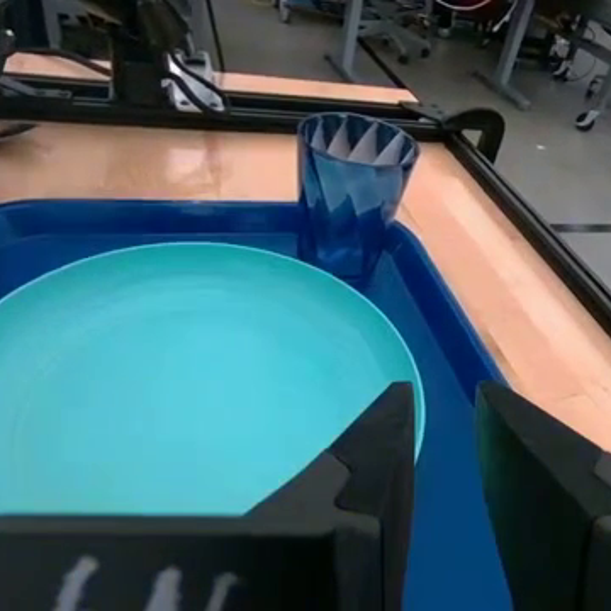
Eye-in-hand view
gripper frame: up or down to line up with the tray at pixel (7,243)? Go down.
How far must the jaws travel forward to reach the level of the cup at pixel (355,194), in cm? The cup at pixel (355,194) is 28.9cm ahead.
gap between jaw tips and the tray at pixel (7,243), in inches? 16.0in.
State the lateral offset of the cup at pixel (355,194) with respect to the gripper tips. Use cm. About 3.4cm left, I think.
